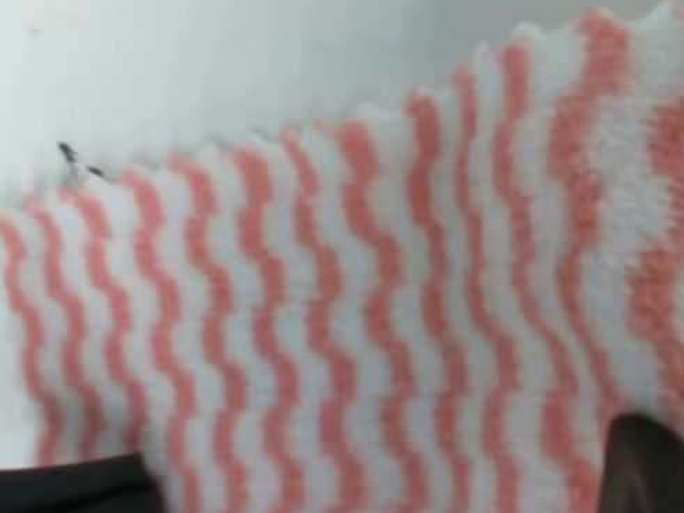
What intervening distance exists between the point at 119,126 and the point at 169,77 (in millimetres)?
18

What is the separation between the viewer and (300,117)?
184 millimetres

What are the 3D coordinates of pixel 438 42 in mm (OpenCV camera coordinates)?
(19, -42, 170)

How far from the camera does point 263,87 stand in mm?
188

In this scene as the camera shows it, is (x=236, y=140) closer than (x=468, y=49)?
No

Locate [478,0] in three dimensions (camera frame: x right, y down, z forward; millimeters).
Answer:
(26, -49, 166)

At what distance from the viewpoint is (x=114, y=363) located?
0.174 metres

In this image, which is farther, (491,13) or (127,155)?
(127,155)

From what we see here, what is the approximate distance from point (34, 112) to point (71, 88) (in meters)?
0.014

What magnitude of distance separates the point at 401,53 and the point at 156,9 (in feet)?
0.209

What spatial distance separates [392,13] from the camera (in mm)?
174

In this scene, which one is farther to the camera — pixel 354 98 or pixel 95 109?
pixel 95 109

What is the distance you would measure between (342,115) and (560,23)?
0.047 meters

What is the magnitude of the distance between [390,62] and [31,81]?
10.0 centimetres

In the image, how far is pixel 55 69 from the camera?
216 mm

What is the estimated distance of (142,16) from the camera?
20.3cm

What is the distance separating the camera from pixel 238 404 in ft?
0.535

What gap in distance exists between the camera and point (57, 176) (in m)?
0.217

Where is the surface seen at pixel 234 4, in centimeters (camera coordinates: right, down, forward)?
(-2.4, -5.5, 19.1)

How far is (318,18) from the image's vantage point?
0.182 metres

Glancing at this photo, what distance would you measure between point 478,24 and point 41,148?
117 millimetres
